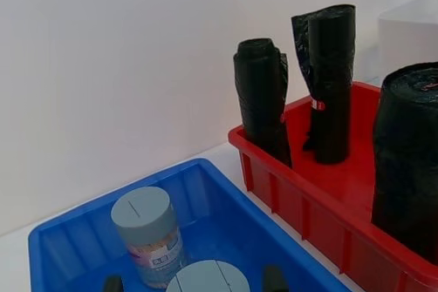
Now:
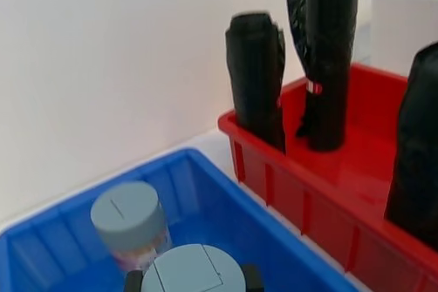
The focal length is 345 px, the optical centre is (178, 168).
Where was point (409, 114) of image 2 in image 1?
[381, 129]
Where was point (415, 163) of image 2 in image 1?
[389, 171]
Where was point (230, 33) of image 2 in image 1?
[237, 57]
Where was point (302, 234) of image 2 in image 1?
[303, 239]
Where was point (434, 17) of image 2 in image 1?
[435, 40]
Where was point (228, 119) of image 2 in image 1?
[236, 133]
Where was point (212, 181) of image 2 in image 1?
[219, 188]
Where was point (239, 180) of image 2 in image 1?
[248, 190]
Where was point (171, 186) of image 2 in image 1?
[184, 193]
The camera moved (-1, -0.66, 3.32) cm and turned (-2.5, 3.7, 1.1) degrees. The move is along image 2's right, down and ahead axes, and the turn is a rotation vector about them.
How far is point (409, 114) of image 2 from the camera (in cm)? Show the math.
Same point in image 1: (381, 129)
Lens distortion: small
Without the rotation = (381, 129) rotated by (2.5, -3.7, -1.1) degrees = (352, 112)
Shift in x = 352 - 409 = -57 px
Pixels from centre = 352 - 178 = 174 px
Depth = (focal length * move right - pixels from centre * move ahead) / shift = (345 * (-1) - 174 * 3.32) / (-57) = (-345 - 577.68) / (-57) = -922.68 / (-57) = 16.2 cm
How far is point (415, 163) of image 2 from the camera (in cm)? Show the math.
Same point in image 1: (389, 171)
Lens distortion: small
Without the rotation = (389, 171) rotated by (2.5, -3.7, -1.1) degrees = (360, 152)
Shift in x = 360 - 415 = -55 px
Pixels from centre = 360 - 178 = 182 px
Depth = (focal length * move right - pixels from centre * move ahead) / shift = (345 * (-1) - 182 * 3.32) / (-55) = (-345 - 604.24) / (-55) = -949.24 / (-55) = 17.3 cm
